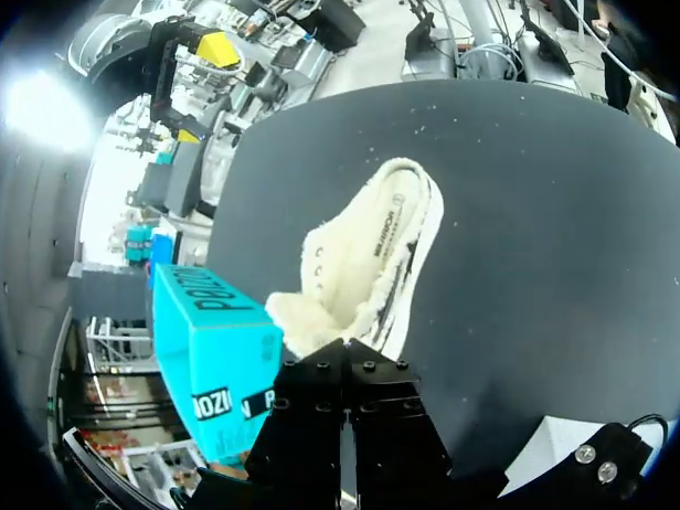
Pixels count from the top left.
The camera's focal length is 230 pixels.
Estimate depth: the spot at x=372, y=223. (in centimetres) Format: JSON

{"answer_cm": 23.6}

Estimate depth: the spot at x=273, y=130. (in centimetres) Format: JSON

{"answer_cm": 47.5}

Estimate depth: the spot at x=183, y=88. (in centimetres) Format: JSON

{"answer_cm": 240.0}

